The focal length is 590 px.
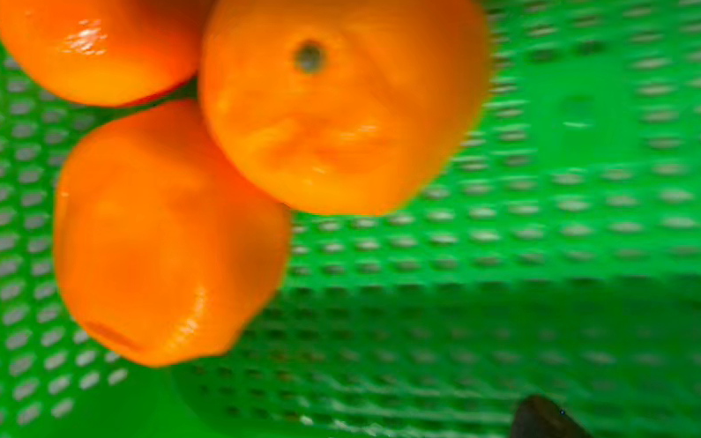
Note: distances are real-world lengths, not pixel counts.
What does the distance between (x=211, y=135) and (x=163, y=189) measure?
0.019 meters

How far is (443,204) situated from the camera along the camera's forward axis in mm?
188

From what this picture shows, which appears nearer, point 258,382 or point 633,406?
point 633,406

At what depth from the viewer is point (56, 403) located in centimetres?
19.4

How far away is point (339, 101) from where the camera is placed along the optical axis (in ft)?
0.458

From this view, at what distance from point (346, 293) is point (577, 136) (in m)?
0.082

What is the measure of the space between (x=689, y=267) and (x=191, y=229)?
0.424 feet

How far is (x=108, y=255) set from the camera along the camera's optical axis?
0.165 meters

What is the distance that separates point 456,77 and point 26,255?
0.470ft

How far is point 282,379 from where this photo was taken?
8.53 inches

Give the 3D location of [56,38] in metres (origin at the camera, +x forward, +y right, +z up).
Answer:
(0.147, -0.082, 0.046)

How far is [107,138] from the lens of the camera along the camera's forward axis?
16.3cm

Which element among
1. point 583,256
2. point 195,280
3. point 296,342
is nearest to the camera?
point 195,280

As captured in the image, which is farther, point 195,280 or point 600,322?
point 600,322

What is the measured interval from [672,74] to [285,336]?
0.135 meters

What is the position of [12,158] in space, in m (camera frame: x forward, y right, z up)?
(0.178, -0.112, 0.018)

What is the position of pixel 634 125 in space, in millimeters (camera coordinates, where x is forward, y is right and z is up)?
(172, 72, 25)

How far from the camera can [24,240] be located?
18.2cm

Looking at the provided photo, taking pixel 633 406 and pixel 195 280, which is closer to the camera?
pixel 195 280

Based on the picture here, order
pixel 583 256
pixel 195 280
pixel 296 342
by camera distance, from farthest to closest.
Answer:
1. pixel 296 342
2. pixel 583 256
3. pixel 195 280

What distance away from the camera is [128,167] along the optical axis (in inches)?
6.32

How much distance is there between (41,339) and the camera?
0.188 meters

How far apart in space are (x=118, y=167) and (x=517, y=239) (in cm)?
11.6
